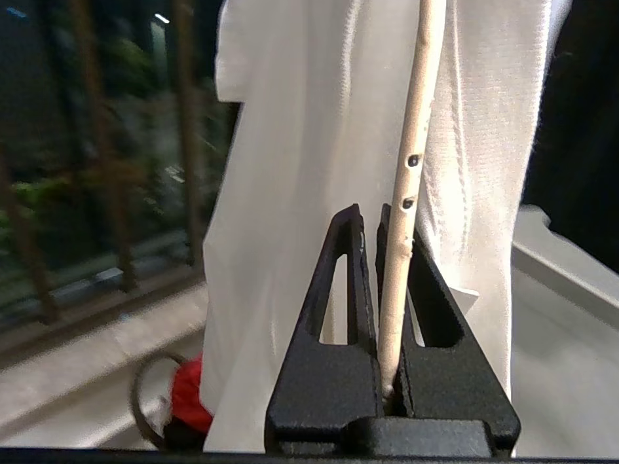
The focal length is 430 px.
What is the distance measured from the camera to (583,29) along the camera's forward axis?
23.62 inches

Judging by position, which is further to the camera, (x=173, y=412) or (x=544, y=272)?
(x=544, y=272)

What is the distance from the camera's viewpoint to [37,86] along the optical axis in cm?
60.6

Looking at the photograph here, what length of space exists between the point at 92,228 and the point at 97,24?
12.75 inches

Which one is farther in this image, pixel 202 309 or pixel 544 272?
pixel 544 272

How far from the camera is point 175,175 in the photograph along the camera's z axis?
783 millimetres

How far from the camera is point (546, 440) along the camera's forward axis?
97.9 cm

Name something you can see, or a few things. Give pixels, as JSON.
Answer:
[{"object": "hanger", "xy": [405, 211]}]

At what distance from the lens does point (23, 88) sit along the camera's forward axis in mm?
599

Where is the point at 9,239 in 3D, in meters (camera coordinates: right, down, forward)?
(-0.456, 0.012, 0.669)

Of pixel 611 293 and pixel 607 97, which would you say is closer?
pixel 607 97

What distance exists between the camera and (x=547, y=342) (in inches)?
48.36

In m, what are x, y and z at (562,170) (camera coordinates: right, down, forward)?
(0.425, -0.103, 0.689)

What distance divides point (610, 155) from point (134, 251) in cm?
83.2

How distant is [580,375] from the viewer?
114.0cm

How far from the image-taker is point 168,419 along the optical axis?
63.3 centimetres

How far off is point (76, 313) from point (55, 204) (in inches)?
7.61

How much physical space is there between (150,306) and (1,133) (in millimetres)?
376
